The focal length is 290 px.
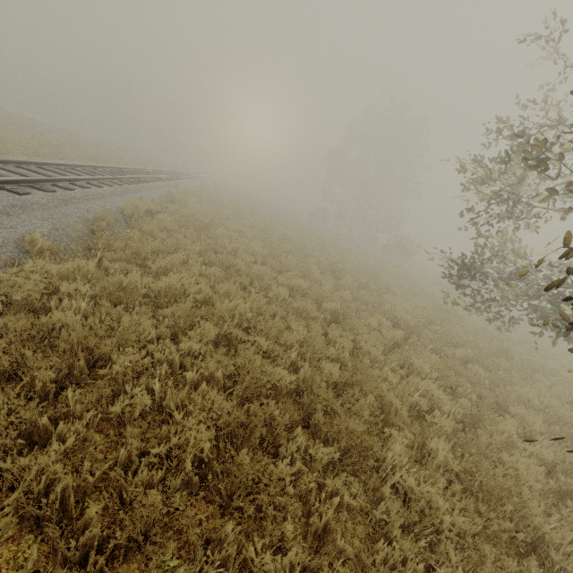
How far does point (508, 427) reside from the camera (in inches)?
207

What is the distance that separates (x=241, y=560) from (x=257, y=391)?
208 cm

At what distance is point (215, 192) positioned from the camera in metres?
29.3

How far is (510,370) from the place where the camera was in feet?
30.0

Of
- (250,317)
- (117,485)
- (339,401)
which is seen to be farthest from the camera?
(250,317)

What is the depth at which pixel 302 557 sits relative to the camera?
234 centimetres

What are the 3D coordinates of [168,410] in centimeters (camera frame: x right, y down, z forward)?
(-127, 133, 308)

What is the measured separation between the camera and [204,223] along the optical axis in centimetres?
1252

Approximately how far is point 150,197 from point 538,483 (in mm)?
15596

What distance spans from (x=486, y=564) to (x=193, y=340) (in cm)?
436

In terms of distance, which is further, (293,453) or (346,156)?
(346,156)

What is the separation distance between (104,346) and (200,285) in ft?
9.59

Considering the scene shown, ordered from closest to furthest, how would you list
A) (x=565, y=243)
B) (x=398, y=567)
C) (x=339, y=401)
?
(x=565, y=243), (x=398, y=567), (x=339, y=401)

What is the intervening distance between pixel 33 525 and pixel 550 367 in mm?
14363

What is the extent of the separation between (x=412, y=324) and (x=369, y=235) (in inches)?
1280

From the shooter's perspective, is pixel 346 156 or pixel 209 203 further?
pixel 346 156

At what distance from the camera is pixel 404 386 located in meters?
5.85

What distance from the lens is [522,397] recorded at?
7.11 meters

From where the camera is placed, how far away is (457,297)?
9320mm

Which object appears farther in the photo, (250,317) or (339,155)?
(339,155)

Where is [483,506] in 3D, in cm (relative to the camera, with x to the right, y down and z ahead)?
(253, 282, 368)

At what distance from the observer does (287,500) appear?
3080mm
